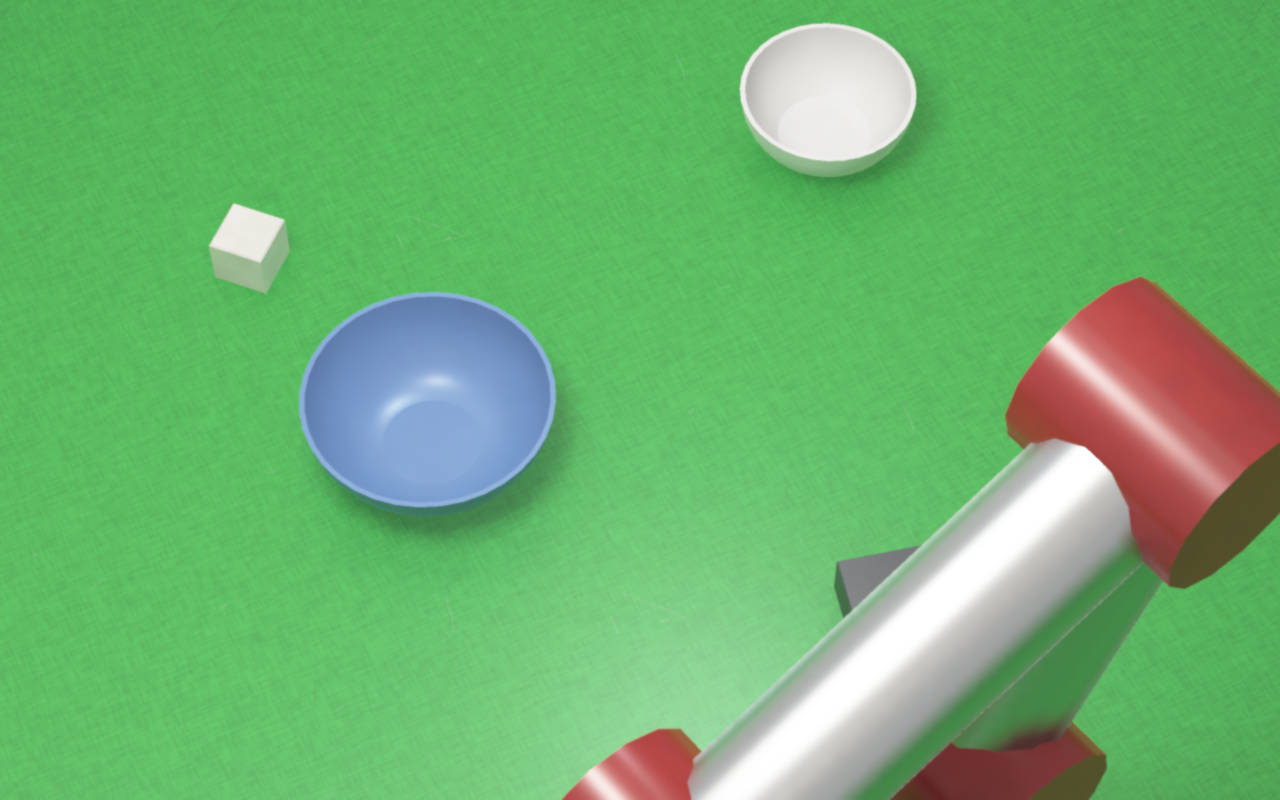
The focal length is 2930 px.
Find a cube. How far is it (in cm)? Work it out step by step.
Position in the image: (249, 248)
Opposite edges: (237, 283), (261, 212)
Size in pixels = sqrt((261 - 237)^2 + (283 - 212)^2) = 75 px
Actual size ≈ 4.7 cm
Depth = focal length * actual size / size in pixels = 2930 * 4.7 / 75 = 183.6 cm
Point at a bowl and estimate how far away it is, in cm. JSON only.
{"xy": [427, 403], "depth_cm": 177.4}
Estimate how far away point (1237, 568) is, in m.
1.718
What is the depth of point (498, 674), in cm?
167.8
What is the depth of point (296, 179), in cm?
187.2
